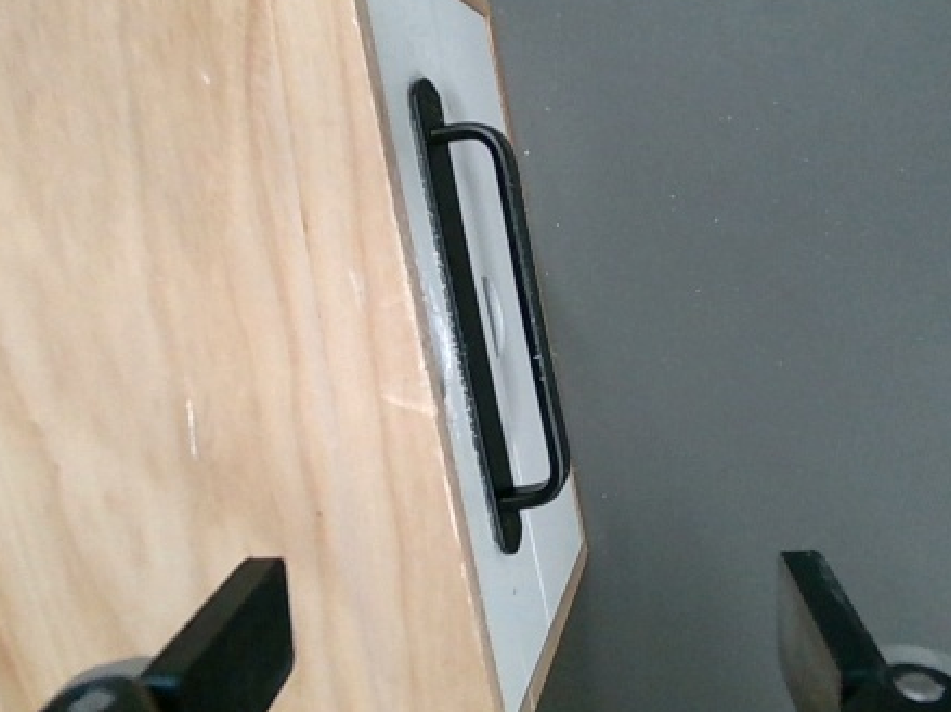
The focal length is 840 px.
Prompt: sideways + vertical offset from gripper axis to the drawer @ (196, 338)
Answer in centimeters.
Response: 14.0 centimeters left / 3.1 centimeters up

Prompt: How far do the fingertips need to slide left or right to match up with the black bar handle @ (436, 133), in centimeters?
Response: 5.2 centimeters left

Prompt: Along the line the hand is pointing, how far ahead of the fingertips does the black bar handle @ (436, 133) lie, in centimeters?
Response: 18.7 centimeters

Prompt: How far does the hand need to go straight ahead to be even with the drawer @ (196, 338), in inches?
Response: 6.2 inches

